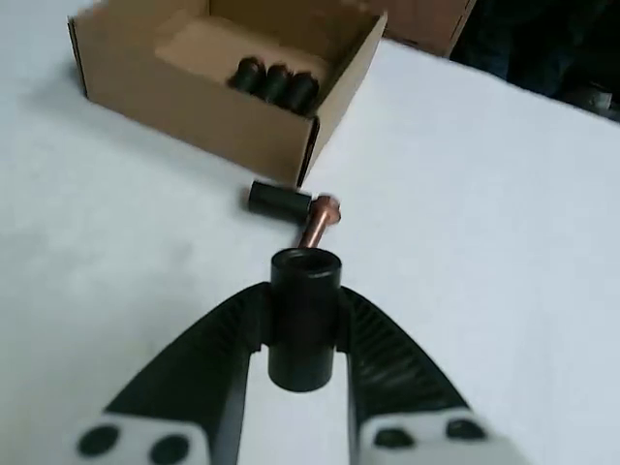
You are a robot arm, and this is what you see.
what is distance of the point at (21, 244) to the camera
The camera is 20.6 cm from the point at (21, 244).

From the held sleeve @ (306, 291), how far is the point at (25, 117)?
Looks like 22.9 cm.

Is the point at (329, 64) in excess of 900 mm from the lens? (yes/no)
No

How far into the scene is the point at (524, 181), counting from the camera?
Looks like 31.7 cm.

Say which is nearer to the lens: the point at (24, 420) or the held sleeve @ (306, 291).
The held sleeve @ (306, 291), I think.

